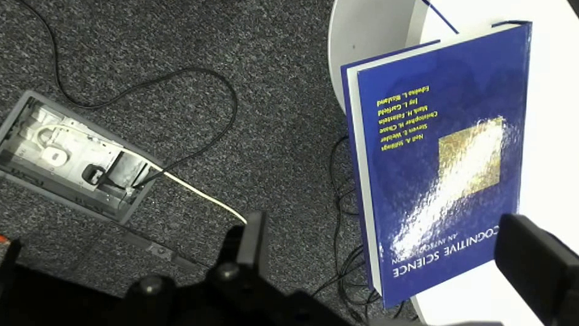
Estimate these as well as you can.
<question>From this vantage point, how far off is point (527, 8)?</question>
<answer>about 43.2 centimetres</answer>
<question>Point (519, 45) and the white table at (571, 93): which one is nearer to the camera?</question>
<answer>point (519, 45)</answer>
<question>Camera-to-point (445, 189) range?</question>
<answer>about 42.4 centimetres</answer>
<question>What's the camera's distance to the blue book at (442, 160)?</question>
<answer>about 40.9 centimetres</answer>
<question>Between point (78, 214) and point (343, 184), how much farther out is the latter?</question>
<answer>about 18.4 centimetres</answer>
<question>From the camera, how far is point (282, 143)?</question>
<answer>about 112.7 centimetres</answer>
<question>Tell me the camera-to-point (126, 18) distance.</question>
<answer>about 93.9 centimetres</answer>
